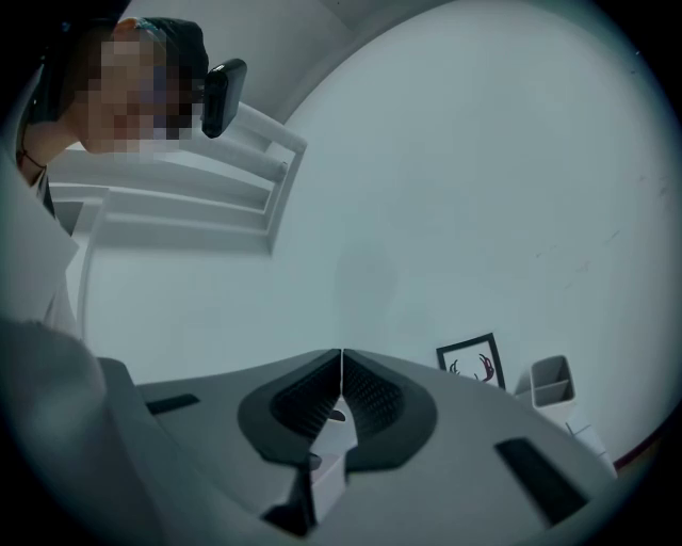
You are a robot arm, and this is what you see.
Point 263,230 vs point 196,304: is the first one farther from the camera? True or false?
True

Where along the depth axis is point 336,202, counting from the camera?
About 59.2 centimetres

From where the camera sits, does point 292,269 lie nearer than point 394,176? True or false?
False

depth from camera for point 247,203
About 86.5 centimetres

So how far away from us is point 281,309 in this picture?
About 76.6 centimetres

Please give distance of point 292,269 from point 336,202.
About 35.5 centimetres

